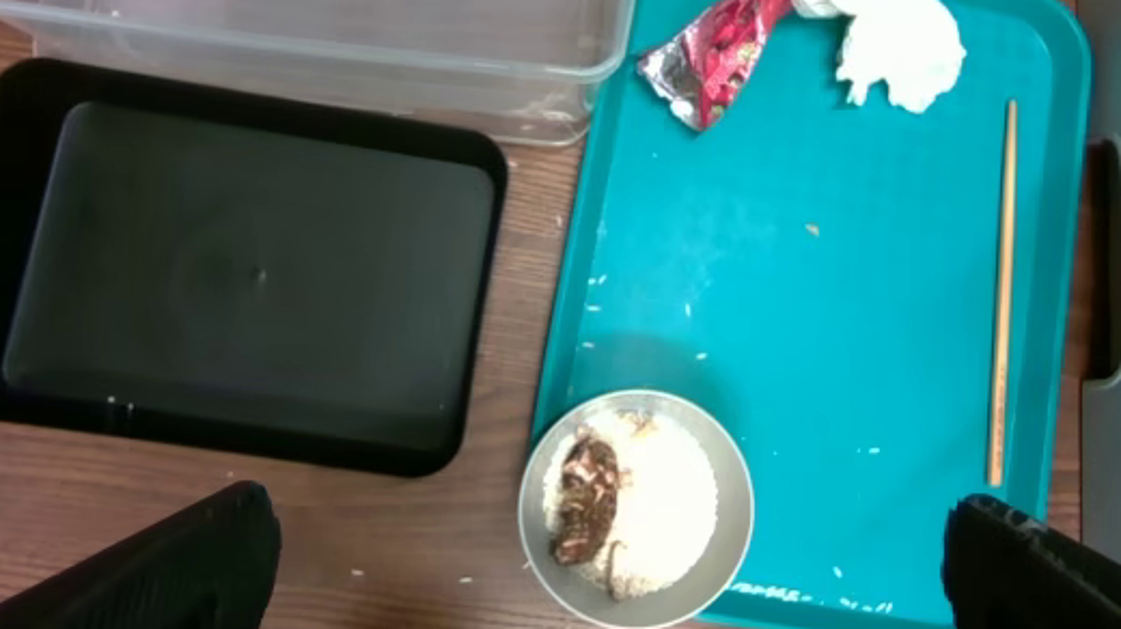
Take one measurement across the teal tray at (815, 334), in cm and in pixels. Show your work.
Real size ≈ 30.4 cm
Edge pixels: (570, 243), (1062, 334)
Size in pixels = √((1062 - 570)² + (334 - 243)²) = 500 px
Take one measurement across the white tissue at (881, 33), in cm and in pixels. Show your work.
Real size ≈ 6.2 cm
Edge pixels: (839, 58), (938, 2)
Size in pixels = √((938 - 839)² + (58 - 2)²) = 114 px
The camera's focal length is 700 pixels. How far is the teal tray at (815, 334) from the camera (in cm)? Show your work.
Depth = focal length × real size / size in pixels = 700 × 30.4 / 500 = 42.6 cm
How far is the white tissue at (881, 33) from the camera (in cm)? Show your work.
Depth = focal length × real size / size in pixels = 700 × 6.2 / 114 = 38.1 cm
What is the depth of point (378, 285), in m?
0.398
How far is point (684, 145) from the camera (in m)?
0.424
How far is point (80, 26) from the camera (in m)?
0.312
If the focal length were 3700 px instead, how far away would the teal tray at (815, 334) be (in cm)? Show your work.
Depth = focal length × real size / size in pixels = 3700 × 30.4 / 500 = 225.0 cm
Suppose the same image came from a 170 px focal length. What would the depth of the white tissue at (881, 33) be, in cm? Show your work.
Depth = focal length × real size / size in pixels = 170 × 6.2 / 114 = 9.2 cm
